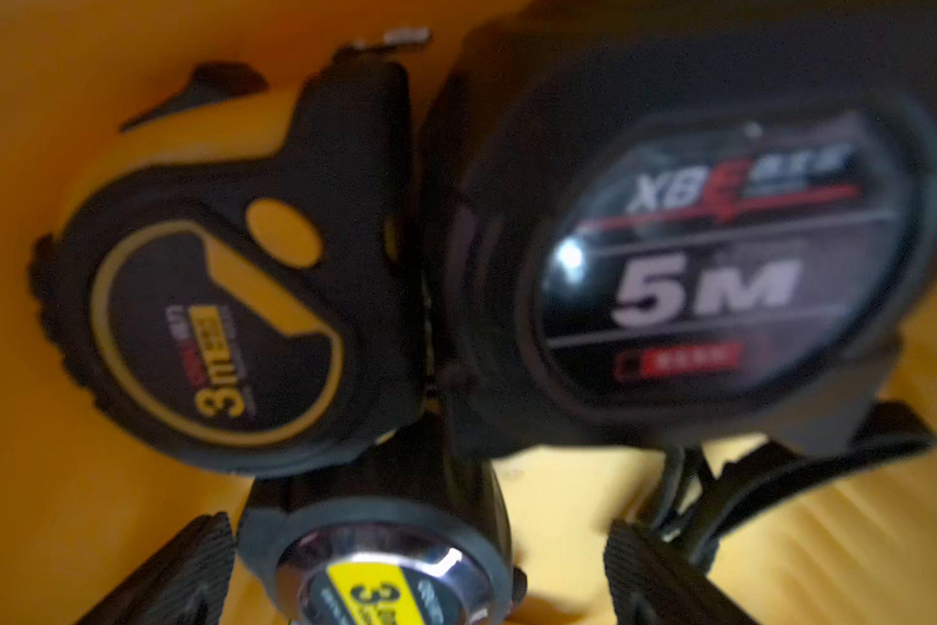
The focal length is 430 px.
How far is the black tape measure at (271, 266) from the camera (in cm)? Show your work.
Real span ≈ 5.9 cm
Edge pixels: (31, 282), (412, 258)
Span in pixels = sqrt((412 - 31)^2 + (282 - 258)^2) = 382 px
Distance = focal length * real span / span in pixels = 430 * 5.9 / 382 = 6.6 cm
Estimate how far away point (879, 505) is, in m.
0.103
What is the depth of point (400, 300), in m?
0.063
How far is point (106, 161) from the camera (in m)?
0.058
